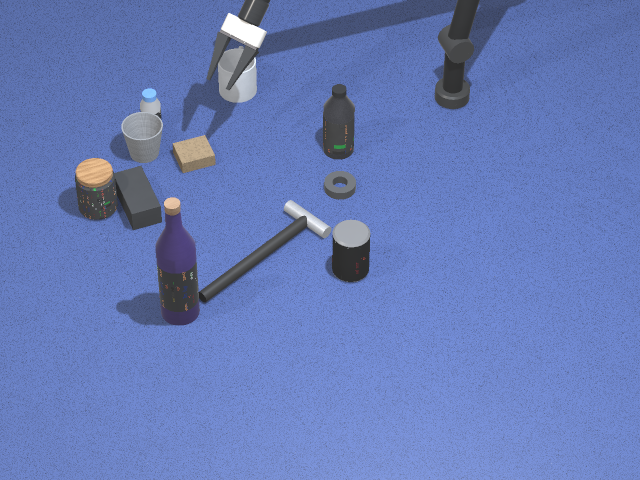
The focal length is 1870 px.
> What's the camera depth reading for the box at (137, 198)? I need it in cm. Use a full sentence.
Relative to the camera, the box at (137, 198) sits at a depth of 380 cm.
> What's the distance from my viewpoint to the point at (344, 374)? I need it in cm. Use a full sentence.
The camera is separated from the point at (344, 374) by 354 cm.
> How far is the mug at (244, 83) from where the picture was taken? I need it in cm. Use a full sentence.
The range from the camera to the mug at (244, 83) is 403 cm.
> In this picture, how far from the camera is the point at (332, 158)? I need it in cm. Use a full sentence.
By my estimate, the point at (332, 158) is 395 cm from the camera.
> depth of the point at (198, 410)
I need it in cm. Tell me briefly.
The point at (198, 410) is at a depth of 348 cm.
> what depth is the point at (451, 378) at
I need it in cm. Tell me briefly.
The depth of the point at (451, 378) is 354 cm.
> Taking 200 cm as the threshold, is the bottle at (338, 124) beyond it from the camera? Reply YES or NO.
YES
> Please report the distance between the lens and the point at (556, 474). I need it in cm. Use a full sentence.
Measured from the camera, the point at (556, 474) is 338 cm away.
